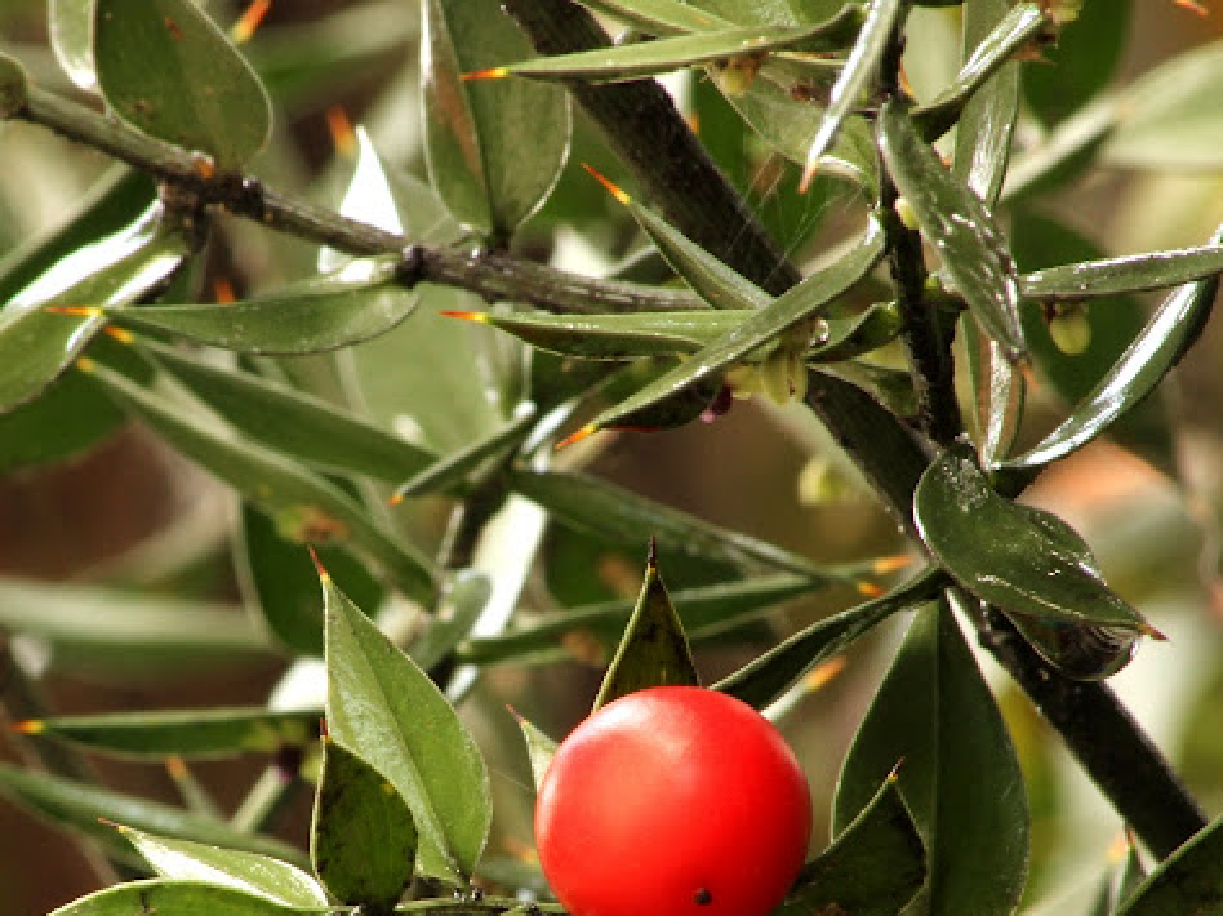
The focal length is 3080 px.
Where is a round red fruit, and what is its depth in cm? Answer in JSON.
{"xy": [672, 819], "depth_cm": 13.2}
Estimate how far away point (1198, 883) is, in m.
0.14
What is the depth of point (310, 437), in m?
0.20
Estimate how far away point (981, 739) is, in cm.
15.5
